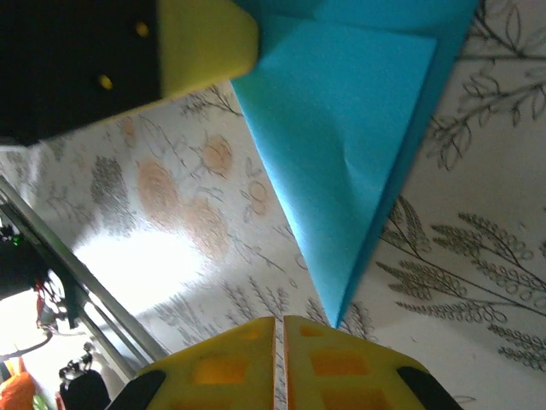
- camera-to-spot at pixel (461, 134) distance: 8.2 centimetres
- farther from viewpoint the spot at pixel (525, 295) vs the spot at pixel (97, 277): the spot at pixel (97, 277)
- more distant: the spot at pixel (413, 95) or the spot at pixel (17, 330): the spot at pixel (17, 330)
